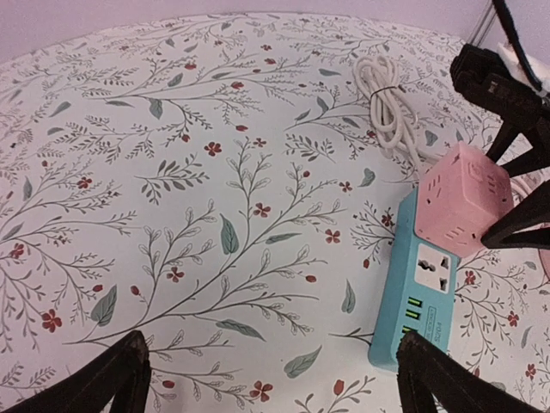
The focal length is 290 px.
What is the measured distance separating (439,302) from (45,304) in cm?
30.1

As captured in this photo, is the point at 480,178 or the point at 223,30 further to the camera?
the point at 223,30

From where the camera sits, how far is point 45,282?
0.593 ft

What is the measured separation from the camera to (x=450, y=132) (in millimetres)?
344

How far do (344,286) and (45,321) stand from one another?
0.23m

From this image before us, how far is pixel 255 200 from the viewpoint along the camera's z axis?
0.25 meters

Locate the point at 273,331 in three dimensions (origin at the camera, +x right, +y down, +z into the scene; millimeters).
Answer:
(1, 91, 192)

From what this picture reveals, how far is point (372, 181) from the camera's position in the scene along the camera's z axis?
10.84 inches

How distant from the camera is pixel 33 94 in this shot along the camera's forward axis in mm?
291

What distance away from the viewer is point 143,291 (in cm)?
19.3

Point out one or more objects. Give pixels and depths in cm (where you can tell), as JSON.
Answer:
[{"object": "coiled white cable", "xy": [388, 94]}, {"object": "blue power strip", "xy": [417, 297], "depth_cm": 18.4}]

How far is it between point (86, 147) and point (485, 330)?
426 mm

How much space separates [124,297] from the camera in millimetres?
189

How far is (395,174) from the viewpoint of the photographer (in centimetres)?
28.5

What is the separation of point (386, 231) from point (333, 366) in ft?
0.41

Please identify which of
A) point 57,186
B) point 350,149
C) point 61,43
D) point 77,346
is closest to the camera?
point 77,346

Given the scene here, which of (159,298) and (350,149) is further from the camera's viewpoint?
(350,149)

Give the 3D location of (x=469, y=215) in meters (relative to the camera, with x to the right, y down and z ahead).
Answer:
(0.130, 0.009, 0.163)
